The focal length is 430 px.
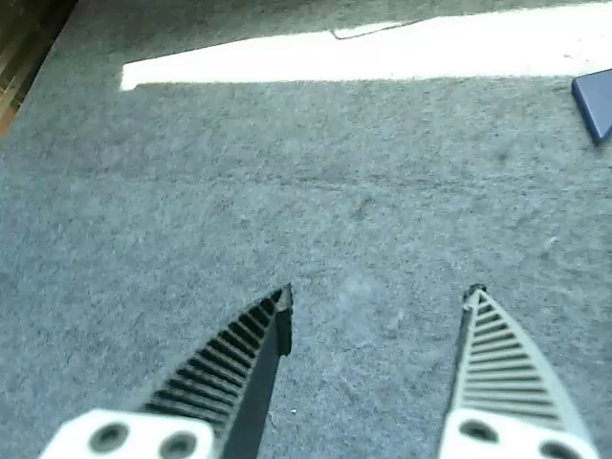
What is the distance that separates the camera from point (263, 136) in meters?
0.33

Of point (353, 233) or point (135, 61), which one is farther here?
point (135, 61)

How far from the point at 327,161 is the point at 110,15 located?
0.34 meters

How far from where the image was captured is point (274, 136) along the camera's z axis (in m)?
0.33

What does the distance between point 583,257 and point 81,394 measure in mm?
333

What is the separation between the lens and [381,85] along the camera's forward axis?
315 millimetres

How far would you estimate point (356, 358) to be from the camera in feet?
0.82

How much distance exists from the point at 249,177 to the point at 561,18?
0.785 feet

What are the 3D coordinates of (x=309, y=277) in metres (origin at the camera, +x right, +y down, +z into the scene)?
(0.002, 0.030, 0.279)

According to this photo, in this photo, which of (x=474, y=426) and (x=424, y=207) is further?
(x=424, y=207)

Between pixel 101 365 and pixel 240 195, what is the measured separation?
0.16 meters

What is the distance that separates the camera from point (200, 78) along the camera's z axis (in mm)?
383

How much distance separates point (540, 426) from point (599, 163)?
22.4cm

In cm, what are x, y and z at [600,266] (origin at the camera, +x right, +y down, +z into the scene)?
(15.4, 1.9, 22.6)

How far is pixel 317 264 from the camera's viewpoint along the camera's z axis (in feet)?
0.92

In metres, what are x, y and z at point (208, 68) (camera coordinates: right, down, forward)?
(-0.086, -0.145, 0.384)

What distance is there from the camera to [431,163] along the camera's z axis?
0.28 meters

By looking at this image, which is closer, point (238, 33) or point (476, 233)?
point (476, 233)

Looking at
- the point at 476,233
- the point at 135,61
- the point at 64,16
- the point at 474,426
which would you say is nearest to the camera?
the point at 474,426

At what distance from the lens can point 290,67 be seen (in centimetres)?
35.2

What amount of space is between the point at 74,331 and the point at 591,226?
354 millimetres

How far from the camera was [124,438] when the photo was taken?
0.07m

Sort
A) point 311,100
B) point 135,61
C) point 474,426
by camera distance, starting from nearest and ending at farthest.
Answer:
point 474,426 < point 311,100 < point 135,61
